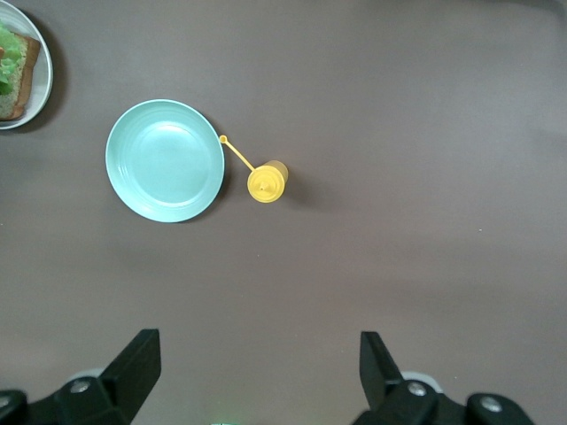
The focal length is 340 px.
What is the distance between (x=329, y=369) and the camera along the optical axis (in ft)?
2.10

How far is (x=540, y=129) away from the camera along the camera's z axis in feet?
1.77

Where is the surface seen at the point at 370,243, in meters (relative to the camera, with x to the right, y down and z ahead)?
(0.146, 0.050, 0.588)

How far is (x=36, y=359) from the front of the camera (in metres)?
0.67

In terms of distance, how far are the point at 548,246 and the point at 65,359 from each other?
2.990 feet

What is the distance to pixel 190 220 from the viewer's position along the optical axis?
599mm

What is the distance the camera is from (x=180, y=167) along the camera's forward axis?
0.57m

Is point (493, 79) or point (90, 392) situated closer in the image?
point (90, 392)

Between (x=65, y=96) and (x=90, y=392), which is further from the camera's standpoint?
(x=65, y=96)

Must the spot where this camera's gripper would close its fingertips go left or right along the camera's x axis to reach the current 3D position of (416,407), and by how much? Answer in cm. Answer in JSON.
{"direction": "right", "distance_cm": 4.8}

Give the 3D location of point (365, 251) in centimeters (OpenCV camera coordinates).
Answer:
(13.7, 6.5, 59.1)

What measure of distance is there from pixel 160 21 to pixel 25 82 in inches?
9.54

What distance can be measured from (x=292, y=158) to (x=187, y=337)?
0.39 meters

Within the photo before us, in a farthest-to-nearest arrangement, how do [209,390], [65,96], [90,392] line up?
1. [209,390]
2. [65,96]
3. [90,392]

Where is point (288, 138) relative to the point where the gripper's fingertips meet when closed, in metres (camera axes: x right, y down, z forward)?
(0.015, -0.184, 0.398)

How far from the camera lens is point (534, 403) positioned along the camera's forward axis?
24.74 inches

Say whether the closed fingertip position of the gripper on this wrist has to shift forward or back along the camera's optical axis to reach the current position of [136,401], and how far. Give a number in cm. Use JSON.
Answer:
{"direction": "back", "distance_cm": 3.7}

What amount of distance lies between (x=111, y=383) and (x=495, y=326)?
67.0 cm

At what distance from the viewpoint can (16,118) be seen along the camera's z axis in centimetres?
56.9

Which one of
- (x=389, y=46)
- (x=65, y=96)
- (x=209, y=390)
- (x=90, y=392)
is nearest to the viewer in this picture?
(x=90, y=392)

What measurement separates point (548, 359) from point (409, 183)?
1.356 ft

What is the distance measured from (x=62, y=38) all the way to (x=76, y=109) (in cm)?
11.2

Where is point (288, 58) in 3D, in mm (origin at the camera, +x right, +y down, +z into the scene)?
(4, -245, 539)

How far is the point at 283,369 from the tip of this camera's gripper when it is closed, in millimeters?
535

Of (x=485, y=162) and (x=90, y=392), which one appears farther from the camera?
(x=485, y=162)

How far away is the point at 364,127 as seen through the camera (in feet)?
1.81

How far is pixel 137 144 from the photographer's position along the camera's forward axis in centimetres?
56.9
